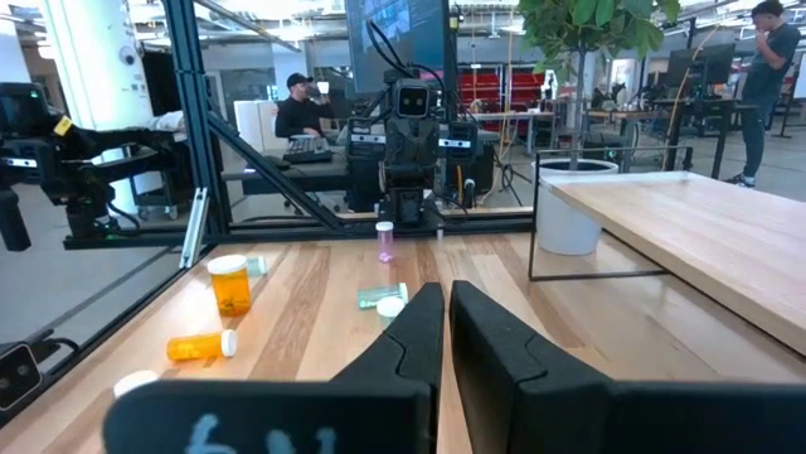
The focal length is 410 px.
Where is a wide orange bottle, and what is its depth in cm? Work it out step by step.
Location: (229, 284)
Opposite edges: (226, 256), (231, 315)
Span in pixels = √((231 − 226)² + (315 − 256)²) = 59 px
Physical span ≈ 7.5 cm
Distance from the camera = focal length × physical span / span in pixels = 410 × 7.5 / 59 = 52.1 cm
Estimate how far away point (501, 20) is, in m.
4.237
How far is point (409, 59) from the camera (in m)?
1.075
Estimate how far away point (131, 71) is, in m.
3.841
